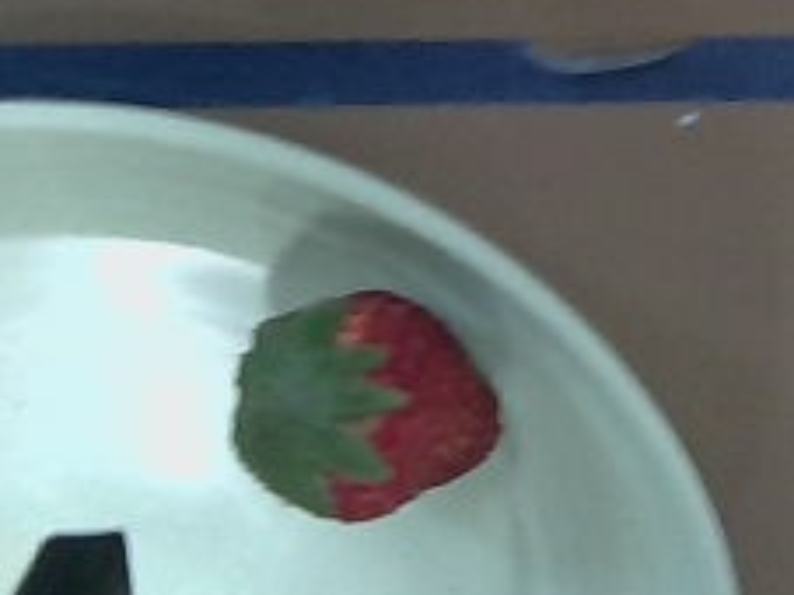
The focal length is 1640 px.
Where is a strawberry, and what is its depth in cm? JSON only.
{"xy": [362, 400], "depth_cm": 21.4}
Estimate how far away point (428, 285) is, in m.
0.224
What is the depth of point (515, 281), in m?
0.211
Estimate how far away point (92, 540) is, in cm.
13.9
